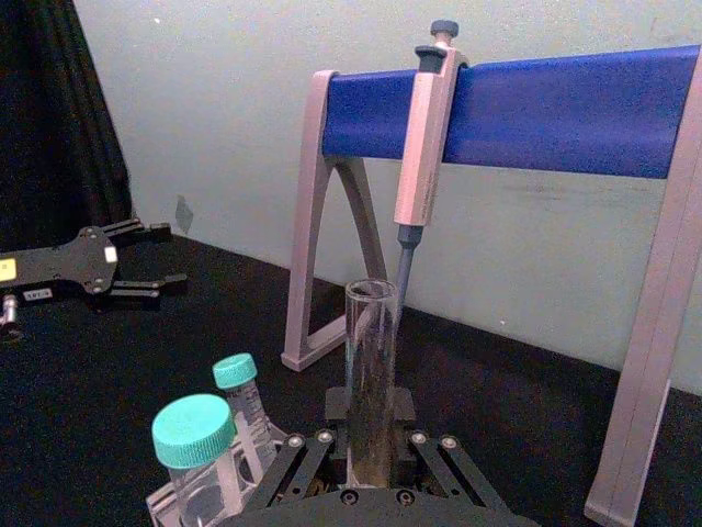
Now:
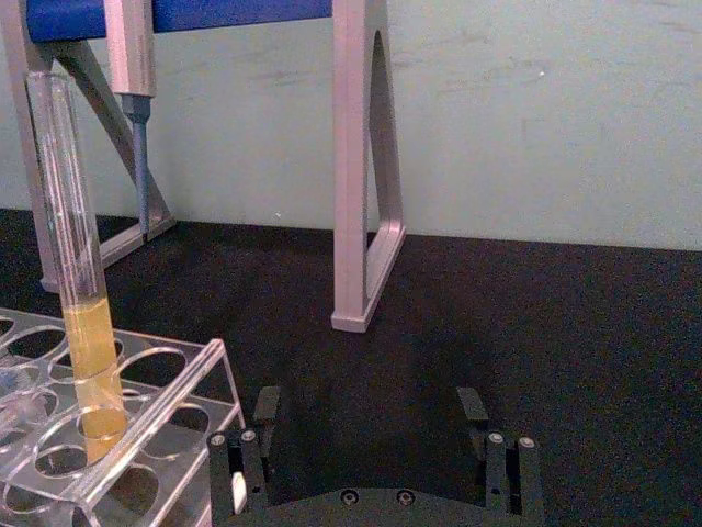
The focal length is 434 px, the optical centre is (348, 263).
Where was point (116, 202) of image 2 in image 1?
[339, 272]
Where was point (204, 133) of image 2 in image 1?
[441, 229]
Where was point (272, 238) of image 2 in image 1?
[495, 351]
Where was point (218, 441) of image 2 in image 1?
on the gripper
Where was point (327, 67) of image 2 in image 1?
[598, 188]
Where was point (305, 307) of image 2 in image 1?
[545, 466]
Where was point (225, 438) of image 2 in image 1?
on the gripper
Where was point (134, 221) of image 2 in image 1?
hidden
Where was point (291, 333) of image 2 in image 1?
[532, 501]
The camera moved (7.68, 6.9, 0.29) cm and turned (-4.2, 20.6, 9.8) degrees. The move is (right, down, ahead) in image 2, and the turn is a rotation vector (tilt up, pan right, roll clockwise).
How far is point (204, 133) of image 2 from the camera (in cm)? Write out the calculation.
Same point in image 1: (441, 229)
Lens distortion: small
With the camera's turn undone = (441, 229) rotated by (4.2, -20.6, -9.8) degrees = (274, 195)
Parallax in x = 274 - 204 = 70 px
Pixels from centre = 274 - 348 = -74 px
Depth = (focal length * move right - pixels from centre * move ahead) / parallax = (434 * 7.68 - (-74) * 0.29) / 70 = (3333.12 - (-21.46)) / 70 = 3354.58 / 70 = 47.9 cm
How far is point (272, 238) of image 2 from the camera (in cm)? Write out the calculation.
Same point in image 1: (495, 351)
Lens distortion: small
With the camera's turn undone = (495, 351) rotated by (4.2, -20.6, -9.8) degrees = (343, 303)
Parallax in x = 343 - 272 = 71 px
Pixels from centre = 343 - 348 = -5 px
Depth = (focal length * move right - pixels from centre * move ahead) / parallax = (434 * 7.68 - (-5) * 0.29) / 71 = (3333.12 - (-1.45)) / 71 = 3334.57 / 71 = 47.0 cm
